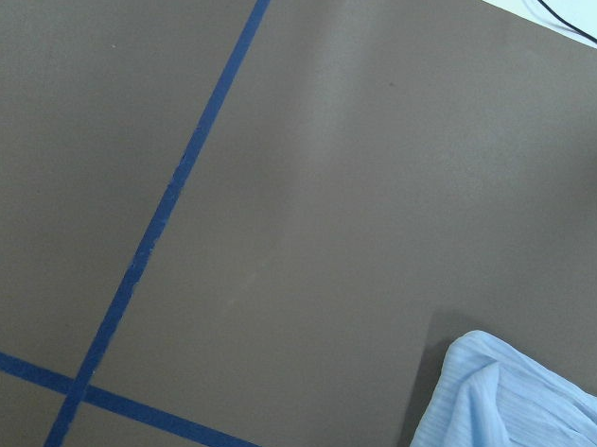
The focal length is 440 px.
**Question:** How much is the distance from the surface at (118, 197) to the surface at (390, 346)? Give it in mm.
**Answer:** 208 mm

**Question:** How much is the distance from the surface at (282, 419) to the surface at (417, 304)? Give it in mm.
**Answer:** 118 mm

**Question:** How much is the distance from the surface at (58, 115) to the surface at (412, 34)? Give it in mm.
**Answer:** 280 mm

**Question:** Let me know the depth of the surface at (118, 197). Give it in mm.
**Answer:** 295 mm

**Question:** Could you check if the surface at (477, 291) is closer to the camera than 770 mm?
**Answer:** yes

